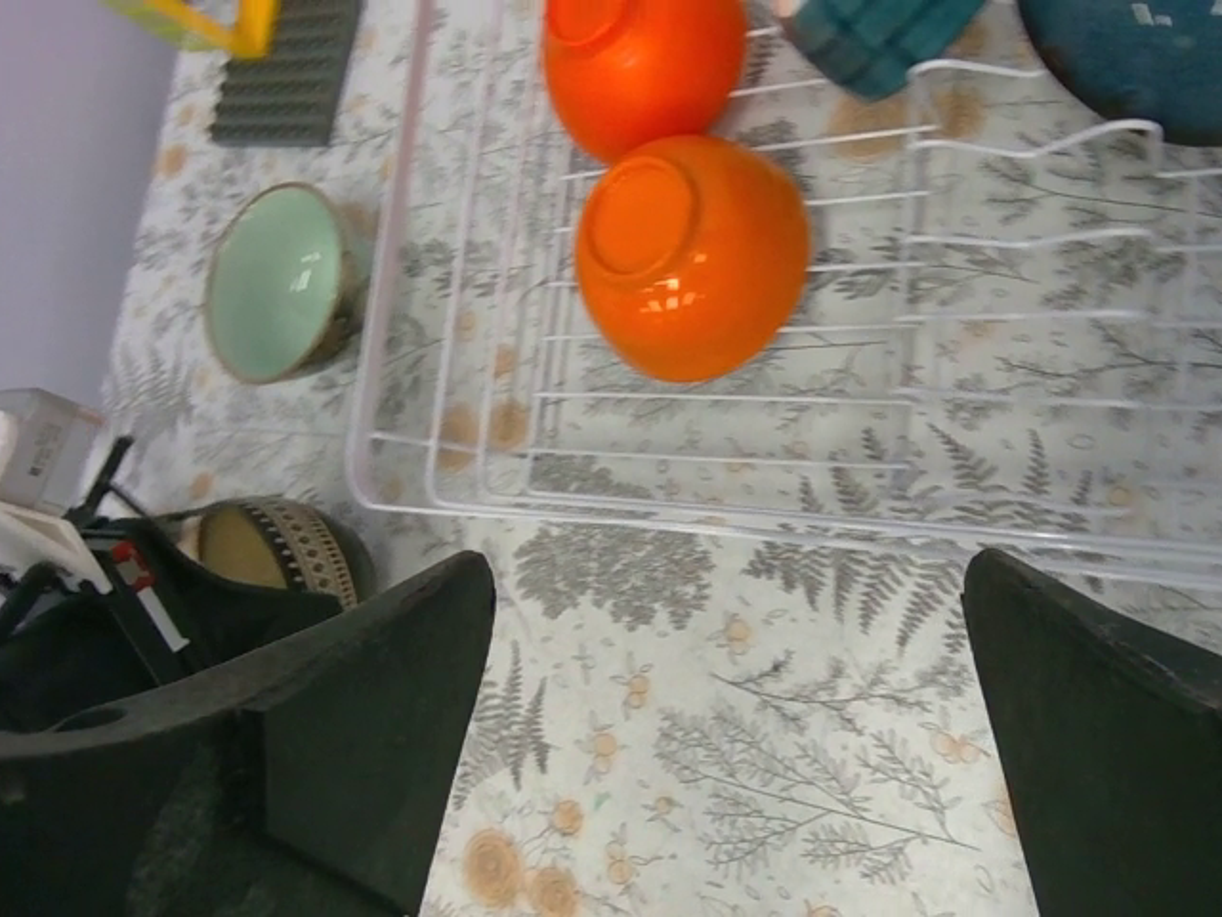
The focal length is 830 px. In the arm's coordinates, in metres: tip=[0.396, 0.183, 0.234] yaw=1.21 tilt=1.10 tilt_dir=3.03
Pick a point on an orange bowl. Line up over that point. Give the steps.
Orange bowl: pixel (694, 255)
Where the gripper would land: (960, 592)
Error right in the picture ≈ -0.087 m
Error up in the picture ≈ 0.136 m
Picture right, in the arm's axes = (cos(yaw), sin(yaw)) = (cos(1.21), sin(1.21)) = (0.353, 0.936)
Picture up, in the arm's axes = (-sin(yaw), cos(yaw)) = (-0.936, 0.353)
Move = error right × picture right + error up × picture up = -0.087 × (0.353, 0.936) + 0.136 × (-0.936, 0.353) = (-0.158, -0.033) m
Goal = tip + move = (0.396, 0.183) + (-0.158, -0.033) = (0.238, 0.150) m
Distance to move = √((-0.158)² + (-0.033)²) = 0.161 m
Already lined up (within 0.02 m)? 0.161 ≥ 0.02, so no
